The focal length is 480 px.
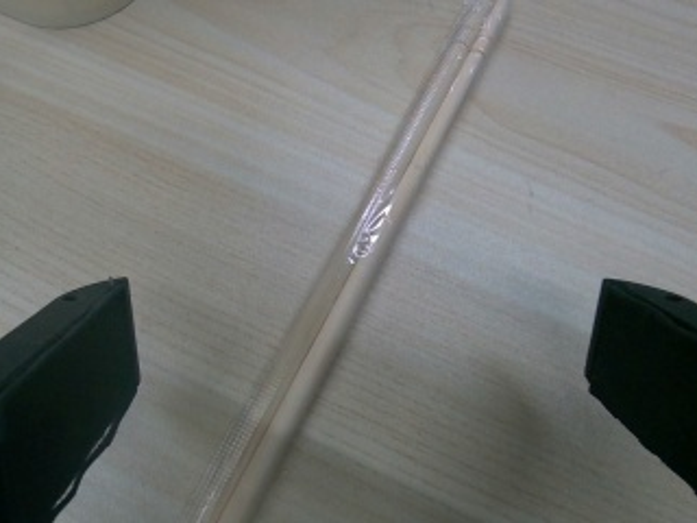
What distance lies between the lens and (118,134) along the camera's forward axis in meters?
0.130

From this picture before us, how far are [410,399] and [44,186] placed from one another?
0.111m

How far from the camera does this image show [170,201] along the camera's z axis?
0.124 meters

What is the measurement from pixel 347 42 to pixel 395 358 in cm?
9.7

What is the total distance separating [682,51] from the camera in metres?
0.153

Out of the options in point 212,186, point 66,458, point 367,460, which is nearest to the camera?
point 66,458

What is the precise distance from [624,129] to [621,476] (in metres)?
0.094

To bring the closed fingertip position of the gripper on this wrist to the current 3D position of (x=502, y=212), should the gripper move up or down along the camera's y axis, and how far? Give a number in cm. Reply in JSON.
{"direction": "up", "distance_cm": 2.0}

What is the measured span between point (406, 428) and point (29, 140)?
0.418ft

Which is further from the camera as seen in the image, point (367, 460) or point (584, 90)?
point (584, 90)

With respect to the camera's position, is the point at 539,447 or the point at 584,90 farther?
the point at 584,90

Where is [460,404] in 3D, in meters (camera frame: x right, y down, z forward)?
(0.026, 0.033, 0.112)

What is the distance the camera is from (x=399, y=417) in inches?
4.32

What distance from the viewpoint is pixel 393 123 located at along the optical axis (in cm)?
13.7

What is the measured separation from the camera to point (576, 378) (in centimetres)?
11.6

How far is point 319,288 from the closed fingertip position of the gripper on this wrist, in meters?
0.011

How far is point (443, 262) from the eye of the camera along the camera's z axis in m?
0.123

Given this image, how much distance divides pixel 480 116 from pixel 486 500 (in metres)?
0.101

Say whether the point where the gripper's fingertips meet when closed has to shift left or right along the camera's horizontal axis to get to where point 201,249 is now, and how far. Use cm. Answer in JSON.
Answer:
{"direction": "left", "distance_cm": 4.0}

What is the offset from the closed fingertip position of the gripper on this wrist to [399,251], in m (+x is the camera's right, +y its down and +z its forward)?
(0.011, -0.009, 0.011)

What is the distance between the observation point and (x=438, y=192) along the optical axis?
0.427 feet

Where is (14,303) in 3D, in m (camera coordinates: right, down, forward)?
(-0.083, 0.011, 0.112)

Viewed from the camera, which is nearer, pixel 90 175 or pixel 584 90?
pixel 90 175

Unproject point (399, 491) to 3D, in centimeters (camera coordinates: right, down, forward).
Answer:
(1.1, 5.0, 10.4)

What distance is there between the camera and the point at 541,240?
12.7 centimetres

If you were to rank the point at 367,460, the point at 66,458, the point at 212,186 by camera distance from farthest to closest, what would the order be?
the point at 212,186, the point at 367,460, the point at 66,458
